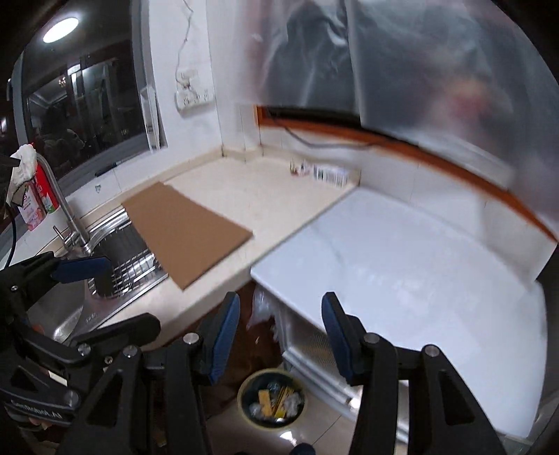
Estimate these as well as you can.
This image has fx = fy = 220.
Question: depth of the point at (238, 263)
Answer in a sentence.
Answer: The camera's distance to the point at (238, 263) comes out to 351 mm.

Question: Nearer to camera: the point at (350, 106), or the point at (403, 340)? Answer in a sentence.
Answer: Weighing the point at (350, 106) against the point at (403, 340) for camera distance, the nearer is the point at (403, 340).

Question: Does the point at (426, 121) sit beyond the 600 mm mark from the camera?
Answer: no

